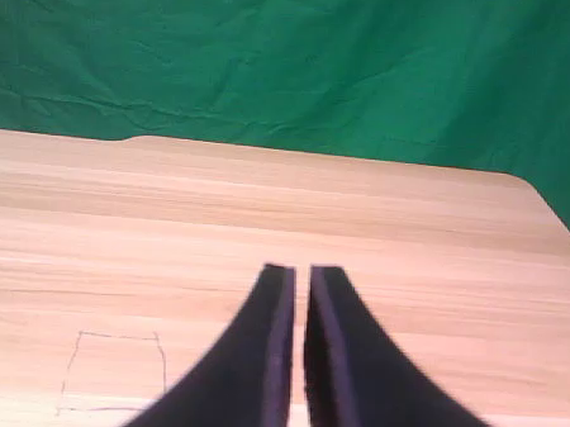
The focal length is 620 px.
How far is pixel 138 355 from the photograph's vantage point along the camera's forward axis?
0.477m

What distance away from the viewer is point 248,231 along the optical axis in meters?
0.638

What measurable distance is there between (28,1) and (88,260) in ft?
1.844

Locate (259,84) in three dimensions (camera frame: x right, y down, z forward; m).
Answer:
(-0.042, -0.210, 0.999)

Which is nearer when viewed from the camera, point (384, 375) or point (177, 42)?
point (384, 375)

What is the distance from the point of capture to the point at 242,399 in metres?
0.075

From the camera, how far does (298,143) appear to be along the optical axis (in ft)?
3.454

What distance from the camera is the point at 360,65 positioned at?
0.987m

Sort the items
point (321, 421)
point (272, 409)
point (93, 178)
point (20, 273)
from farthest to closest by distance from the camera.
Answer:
point (93, 178) > point (20, 273) > point (321, 421) > point (272, 409)

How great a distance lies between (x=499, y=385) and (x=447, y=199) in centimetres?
30.0

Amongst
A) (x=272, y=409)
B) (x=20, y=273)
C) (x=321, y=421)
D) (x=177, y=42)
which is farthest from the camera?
(x=177, y=42)

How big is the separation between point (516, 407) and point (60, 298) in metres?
0.368

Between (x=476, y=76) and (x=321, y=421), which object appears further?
(x=476, y=76)

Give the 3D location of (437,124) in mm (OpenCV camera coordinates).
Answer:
(255, -148, 1028)

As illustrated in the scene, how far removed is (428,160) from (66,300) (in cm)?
70.7

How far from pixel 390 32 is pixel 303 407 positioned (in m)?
0.674

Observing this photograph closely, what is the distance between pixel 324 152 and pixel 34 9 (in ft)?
1.659

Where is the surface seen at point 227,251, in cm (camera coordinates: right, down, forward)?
(-5.5, 3.6, 60.3)

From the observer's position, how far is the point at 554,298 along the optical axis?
618mm

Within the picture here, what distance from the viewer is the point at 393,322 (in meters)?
0.551

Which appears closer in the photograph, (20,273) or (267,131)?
(20,273)

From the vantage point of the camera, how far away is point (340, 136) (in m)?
1.047

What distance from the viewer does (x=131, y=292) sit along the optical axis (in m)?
0.535
